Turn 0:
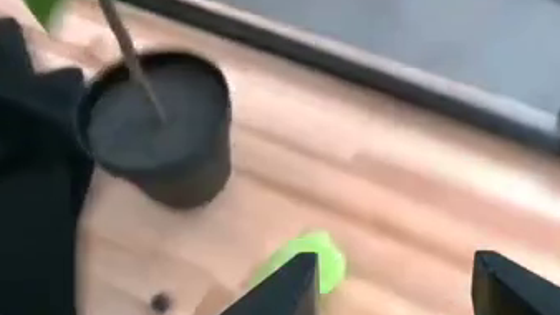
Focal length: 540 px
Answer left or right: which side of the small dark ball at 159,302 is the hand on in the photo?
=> Right.
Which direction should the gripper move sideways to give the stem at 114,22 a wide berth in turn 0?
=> Right.
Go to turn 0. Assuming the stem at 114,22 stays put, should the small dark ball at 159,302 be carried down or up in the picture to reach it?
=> Up.
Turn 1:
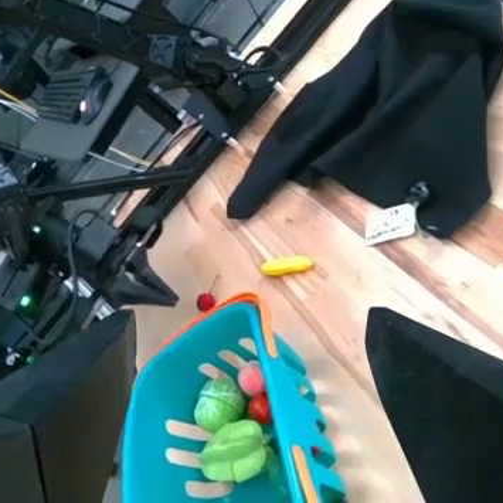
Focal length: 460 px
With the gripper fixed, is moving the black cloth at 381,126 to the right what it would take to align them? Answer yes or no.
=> No.
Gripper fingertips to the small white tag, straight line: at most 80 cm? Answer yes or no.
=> Yes.
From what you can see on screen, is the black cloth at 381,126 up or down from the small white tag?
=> Up.
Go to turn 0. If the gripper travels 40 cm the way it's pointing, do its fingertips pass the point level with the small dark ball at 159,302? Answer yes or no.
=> Yes.
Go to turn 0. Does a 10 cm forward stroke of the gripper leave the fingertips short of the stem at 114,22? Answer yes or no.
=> Yes.
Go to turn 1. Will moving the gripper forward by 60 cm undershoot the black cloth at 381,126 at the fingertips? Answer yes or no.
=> No.
